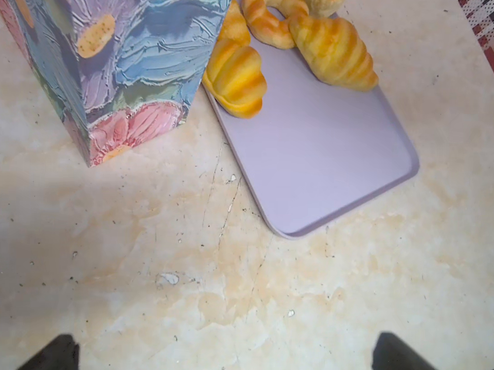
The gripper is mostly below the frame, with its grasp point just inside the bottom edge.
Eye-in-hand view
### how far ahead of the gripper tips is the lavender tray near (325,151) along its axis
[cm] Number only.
29.7

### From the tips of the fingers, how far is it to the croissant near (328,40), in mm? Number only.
381

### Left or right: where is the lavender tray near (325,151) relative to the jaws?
right

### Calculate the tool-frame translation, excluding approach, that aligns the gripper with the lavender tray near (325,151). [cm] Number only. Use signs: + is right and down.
13.1, 5.6

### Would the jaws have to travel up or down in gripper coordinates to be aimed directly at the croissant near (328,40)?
up

